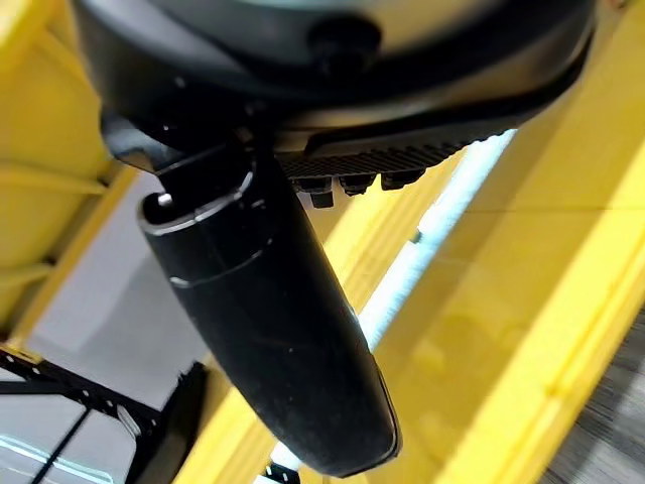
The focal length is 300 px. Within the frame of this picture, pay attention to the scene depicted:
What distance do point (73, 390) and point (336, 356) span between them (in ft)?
2.85

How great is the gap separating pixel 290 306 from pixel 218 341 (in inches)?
0.67

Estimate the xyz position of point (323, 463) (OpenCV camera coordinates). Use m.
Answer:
(0.000, 0.054, 0.078)

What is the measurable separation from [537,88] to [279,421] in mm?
86

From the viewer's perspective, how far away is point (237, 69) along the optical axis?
45mm

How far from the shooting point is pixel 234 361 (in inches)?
2.53

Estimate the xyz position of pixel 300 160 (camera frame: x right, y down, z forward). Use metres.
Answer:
(-0.005, -0.021, 0.069)

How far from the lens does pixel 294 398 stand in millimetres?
68

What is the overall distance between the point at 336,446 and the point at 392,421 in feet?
0.07

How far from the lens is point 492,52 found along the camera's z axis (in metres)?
0.04

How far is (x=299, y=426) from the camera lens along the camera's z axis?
72 millimetres

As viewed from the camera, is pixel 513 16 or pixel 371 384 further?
pixel 371 384

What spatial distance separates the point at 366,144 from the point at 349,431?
0.218 ft

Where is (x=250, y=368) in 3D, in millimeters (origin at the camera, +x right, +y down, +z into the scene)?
(-15, 25, 65)

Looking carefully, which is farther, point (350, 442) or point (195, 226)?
point (350, 442)

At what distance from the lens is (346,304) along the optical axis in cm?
7.4

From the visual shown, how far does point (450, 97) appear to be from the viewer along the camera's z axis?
5.1cm

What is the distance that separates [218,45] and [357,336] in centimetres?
6.3

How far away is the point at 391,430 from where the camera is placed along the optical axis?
3.34 inches

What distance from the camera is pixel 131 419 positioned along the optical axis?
68.6 cm
